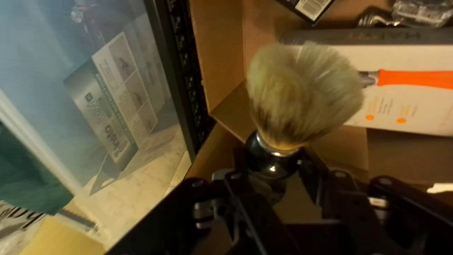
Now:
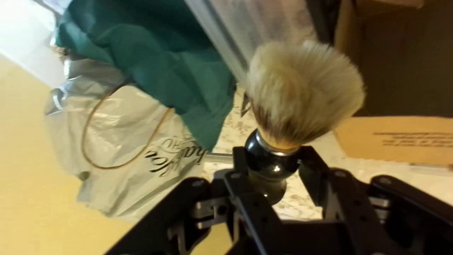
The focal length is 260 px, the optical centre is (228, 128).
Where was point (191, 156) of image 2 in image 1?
[18, 218]
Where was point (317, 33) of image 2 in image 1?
[184, 144]
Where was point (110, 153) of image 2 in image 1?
out of view
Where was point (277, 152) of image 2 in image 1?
moved
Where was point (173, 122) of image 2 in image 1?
out of view
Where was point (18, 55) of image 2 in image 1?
out of view
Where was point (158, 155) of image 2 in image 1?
out of view
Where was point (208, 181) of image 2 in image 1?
on the gripper
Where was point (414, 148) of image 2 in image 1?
out of view
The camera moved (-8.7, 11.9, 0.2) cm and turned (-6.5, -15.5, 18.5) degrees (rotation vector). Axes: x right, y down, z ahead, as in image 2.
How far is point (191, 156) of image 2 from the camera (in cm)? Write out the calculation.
Same point in image 1: (18, 218)
Lens distortion: small
Corrected for the turn = (18, 218) rotated by (6.5, 15.5, -18.5) degrees = (146, 217)
Disparity in y = 217 - 156 = 61 px
Pixels from centre = 217 - 128 = 89 px
Depth = (focal length * move down - pixels from centre * move ahead) / disparity = (260 * 11.9 - 89 * 0.2) / 61 = (3094 - 17.8) / 61 = 3076.2 / 61 = 50.4 cm
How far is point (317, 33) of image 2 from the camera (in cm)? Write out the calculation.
Same point in image 1: (184, 144)
Lens distortion: small
Corrected for the turn = (184, 144) rotated by (6.5, 15.5, -18.5) degrees = (256, 117)
Disparity in y = 117 - 33 = 84 px
Pixels from centre = 117 - 128 = -11 px
Depth = (focal length * move down - pixels from centre * move ahead) / disparity = (260 * 11.9 - (-11) * 0.2) / 84 = (3094 - (-2.2)) / 84 = 3096.2 / 84 = 36.9 cm
